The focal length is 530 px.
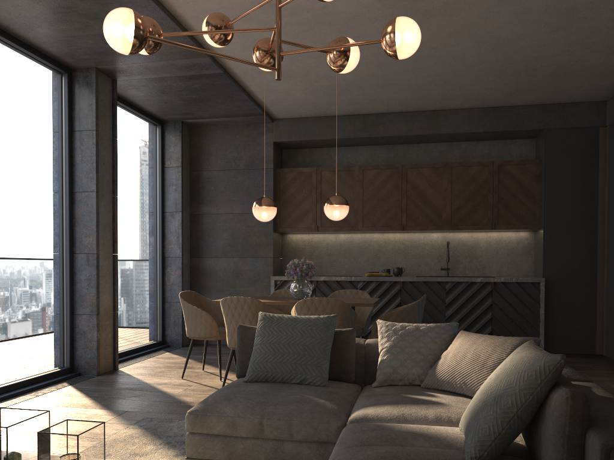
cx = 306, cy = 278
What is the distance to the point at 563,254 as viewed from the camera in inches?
251

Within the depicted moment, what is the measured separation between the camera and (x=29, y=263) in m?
4.68

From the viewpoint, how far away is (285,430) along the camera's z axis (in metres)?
2.63

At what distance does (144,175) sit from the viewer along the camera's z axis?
665cm

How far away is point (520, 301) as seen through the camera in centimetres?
639

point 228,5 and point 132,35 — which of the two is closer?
point 132,35

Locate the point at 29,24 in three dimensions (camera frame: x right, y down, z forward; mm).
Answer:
(-2209, -2028, 4219)

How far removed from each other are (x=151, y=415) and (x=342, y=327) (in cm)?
158

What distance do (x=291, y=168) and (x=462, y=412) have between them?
553 cm

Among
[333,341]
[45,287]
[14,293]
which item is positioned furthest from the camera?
[45,287]

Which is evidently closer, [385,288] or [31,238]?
[31,238]

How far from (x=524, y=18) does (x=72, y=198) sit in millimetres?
4341

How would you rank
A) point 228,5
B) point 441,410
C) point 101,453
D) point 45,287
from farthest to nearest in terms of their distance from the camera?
point 45,287 > point 228,5 > point 441,410 > point 101,453

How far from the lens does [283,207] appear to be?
7.22 metres

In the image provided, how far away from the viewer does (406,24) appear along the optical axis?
2.47 metres

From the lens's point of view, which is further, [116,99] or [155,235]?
[155,235]

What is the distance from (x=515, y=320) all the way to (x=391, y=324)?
3682 millimetres

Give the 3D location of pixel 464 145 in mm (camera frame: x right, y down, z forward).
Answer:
(2105, -1769, 7053)

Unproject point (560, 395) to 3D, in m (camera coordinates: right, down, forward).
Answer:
(0.82, 0.38, 1.71)

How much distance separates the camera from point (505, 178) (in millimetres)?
6632

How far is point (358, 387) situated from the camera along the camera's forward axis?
3.32 meters

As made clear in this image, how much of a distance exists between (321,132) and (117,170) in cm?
272

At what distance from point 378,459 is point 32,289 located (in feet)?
12.9
